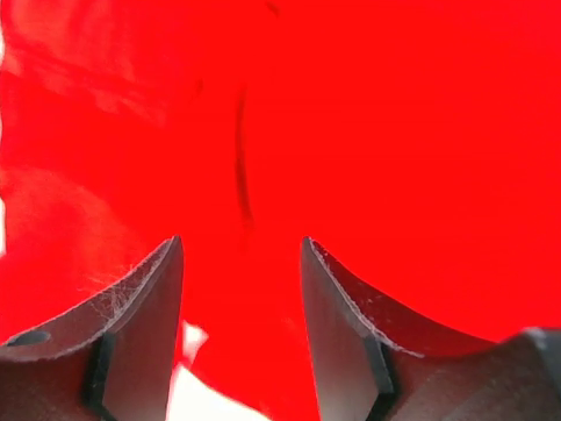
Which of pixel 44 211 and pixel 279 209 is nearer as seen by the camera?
pixel 279 209

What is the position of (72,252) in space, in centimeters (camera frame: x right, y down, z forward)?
(-14.6, 3.0, 30.9)

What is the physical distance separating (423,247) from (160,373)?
0.166 m

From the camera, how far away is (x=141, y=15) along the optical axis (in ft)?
0.918

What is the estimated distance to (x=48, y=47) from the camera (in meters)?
0.305

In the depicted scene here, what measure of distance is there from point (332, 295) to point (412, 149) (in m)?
0.158

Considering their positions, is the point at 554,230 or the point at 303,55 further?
the point at 303,55

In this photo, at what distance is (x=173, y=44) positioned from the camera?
27.4 cm

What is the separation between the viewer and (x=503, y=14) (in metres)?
0.220

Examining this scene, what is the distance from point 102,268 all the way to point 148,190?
0.209 feet

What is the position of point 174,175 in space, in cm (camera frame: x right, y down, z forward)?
(-6.7, -2.2, 28.1)

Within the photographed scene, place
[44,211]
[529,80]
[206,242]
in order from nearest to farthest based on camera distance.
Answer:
[529,80] < [206,242] < [44,211]

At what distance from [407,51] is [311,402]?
7.72 inches

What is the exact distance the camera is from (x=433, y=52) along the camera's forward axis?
23.0 cm

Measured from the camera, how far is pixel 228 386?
277 mm

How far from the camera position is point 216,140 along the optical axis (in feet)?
0.887

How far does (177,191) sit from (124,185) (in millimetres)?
40

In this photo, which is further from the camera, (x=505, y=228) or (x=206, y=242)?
(x=206, y=242)

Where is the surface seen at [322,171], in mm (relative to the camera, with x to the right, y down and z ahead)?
(23, -22, 252)

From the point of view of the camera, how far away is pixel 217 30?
26.5cm

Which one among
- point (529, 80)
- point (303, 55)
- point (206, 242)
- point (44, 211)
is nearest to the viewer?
point (529, 80)

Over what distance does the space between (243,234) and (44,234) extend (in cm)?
15.6

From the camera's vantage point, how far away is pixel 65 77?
0.986ft
